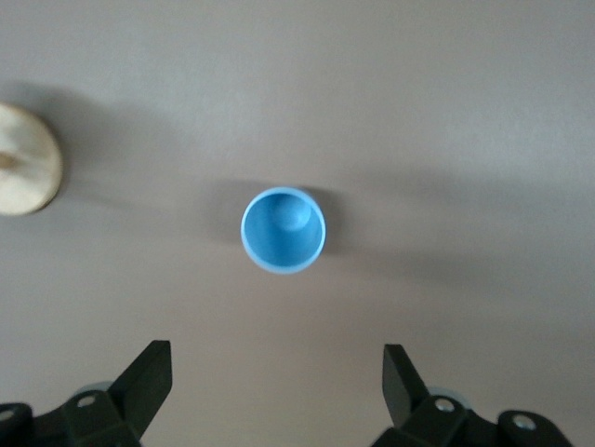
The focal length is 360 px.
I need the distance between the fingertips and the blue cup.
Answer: 279 millimeters
